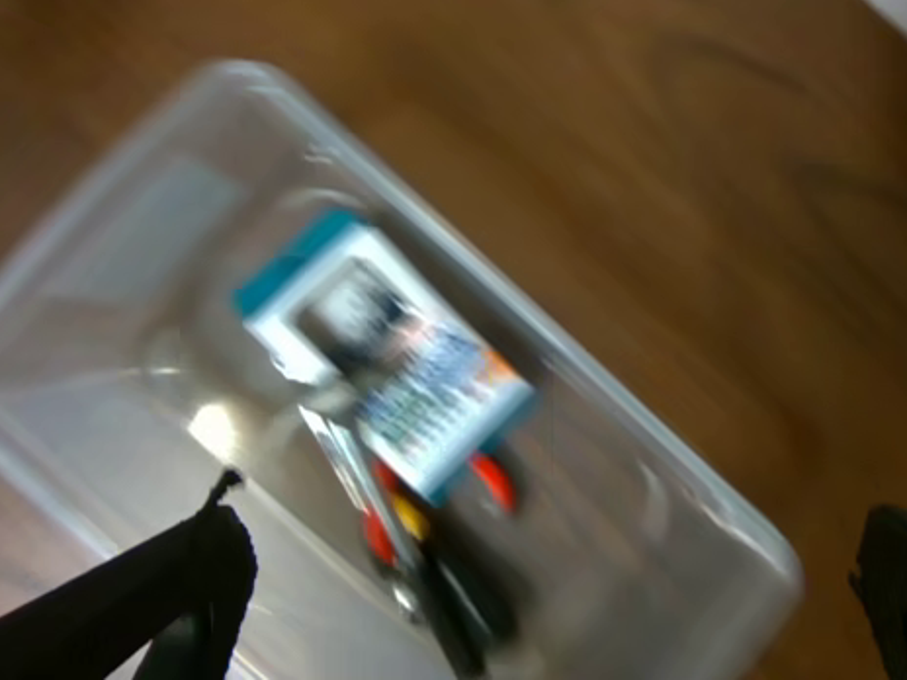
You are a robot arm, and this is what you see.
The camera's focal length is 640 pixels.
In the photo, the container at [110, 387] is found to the left of the gripper.
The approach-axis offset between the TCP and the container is 22.2 cm.
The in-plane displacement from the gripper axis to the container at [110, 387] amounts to 23.9 cm left and 10.1 cm down.
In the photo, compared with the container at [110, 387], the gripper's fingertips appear lower.
